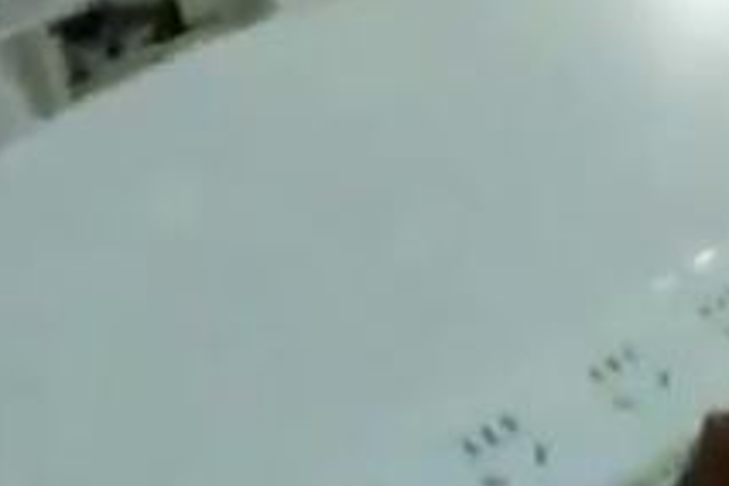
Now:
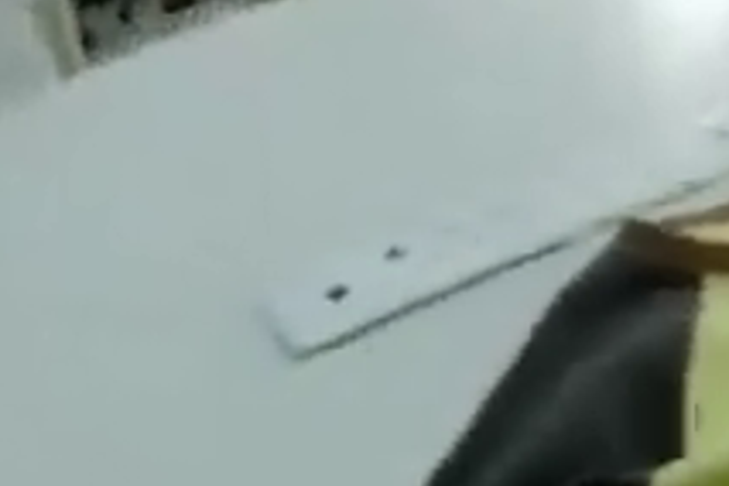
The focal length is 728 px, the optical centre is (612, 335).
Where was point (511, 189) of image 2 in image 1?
[474, 387]
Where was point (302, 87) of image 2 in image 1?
[198, 175]
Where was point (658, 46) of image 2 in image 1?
[696, 76]
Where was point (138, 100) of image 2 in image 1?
[21, 199]
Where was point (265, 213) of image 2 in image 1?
[105, 428]
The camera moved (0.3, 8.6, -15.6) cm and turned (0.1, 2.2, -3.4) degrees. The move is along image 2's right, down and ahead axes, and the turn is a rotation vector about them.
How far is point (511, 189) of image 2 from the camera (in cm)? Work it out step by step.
Same point in image 1: (474, 387)
Lens distortion: small
With the camera's turn undone = (474, 387) rotated by (-0.1, -2.2, 3.4) degrees = (442, 380)
Disparity in y = 380 - 189 = 191 px
Pixels from centre = 380 - 335 = 45 px
Depth = (focal length * move down - pixels from centre * move ahead) / disparity = (728 * 8.6 - 45 * (-15.6)) / 191 = (6260.8 - (-702)) / 191 = 6962.8 / 191 = 36.5 cm
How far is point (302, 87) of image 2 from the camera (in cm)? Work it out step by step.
Same point in image 1: (198, 175)
Lens distortion: too large to triangulate
Depth by eye ~ 48.1 cm
